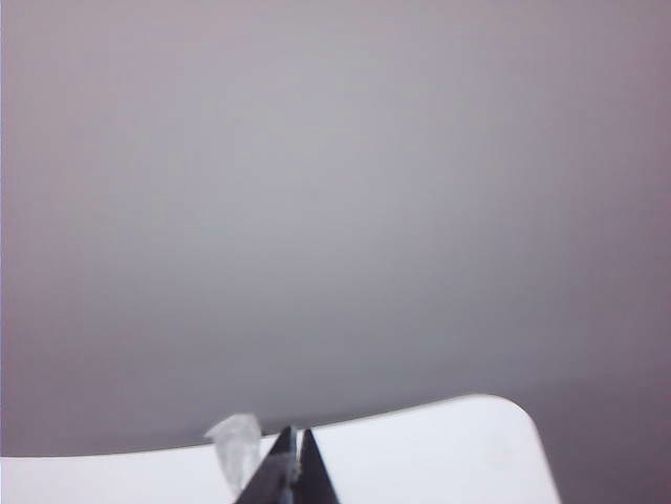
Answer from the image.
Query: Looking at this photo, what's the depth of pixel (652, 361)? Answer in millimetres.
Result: 811
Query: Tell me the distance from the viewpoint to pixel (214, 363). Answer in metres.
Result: 0.899
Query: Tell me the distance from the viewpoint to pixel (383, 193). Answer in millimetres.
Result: 751
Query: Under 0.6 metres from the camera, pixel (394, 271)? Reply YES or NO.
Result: NO
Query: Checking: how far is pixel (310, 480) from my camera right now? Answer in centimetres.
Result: 8.0
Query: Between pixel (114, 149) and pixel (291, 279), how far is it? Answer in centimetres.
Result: 34.8
